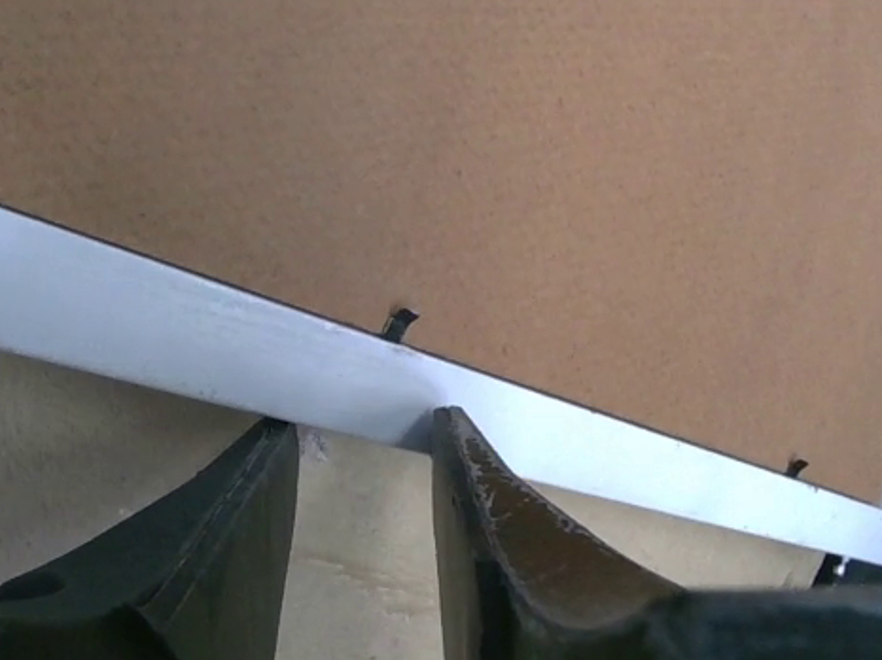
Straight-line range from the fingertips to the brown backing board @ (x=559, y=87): 8.1 cm.
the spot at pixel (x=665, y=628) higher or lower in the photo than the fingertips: Lower.
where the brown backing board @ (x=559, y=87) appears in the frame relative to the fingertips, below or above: Above.
